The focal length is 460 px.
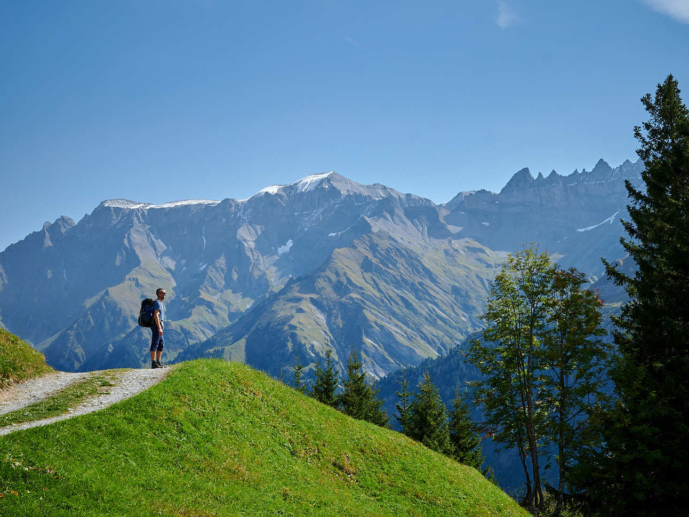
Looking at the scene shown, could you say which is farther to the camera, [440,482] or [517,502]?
[517,502]

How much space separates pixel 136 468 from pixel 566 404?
26.7m

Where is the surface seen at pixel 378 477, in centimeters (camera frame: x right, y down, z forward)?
(173, 1078, 2278)

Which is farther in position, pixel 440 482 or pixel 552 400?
pixel 552 400

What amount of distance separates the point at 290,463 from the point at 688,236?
2346 cm

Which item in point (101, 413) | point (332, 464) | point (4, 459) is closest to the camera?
point (4, 459)

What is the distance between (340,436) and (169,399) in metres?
9.44

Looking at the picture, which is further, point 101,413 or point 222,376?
point 222,376

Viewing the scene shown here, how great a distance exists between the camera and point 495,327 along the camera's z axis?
33650 millimetres

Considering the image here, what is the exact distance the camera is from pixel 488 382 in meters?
33.1

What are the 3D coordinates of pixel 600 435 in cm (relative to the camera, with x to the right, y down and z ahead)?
(1528, 1057, 2685)

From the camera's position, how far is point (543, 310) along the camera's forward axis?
106ft

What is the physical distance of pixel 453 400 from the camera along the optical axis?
182 ft

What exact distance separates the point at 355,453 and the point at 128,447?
11.9m

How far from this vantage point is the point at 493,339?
3254 centimetres

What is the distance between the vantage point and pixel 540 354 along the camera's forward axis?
1213 inches

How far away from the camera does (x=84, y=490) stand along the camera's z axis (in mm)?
13059

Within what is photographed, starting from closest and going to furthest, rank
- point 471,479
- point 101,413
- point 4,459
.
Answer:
point 4,459, point 101,413, point 471,479

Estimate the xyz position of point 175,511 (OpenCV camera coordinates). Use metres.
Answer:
(-4.84, 7.29, 13.68)

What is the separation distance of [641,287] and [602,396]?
7.04 m

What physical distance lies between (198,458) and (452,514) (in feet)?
40.5

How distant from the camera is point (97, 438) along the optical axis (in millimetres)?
15455

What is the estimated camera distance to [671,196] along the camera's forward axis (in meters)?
27.4
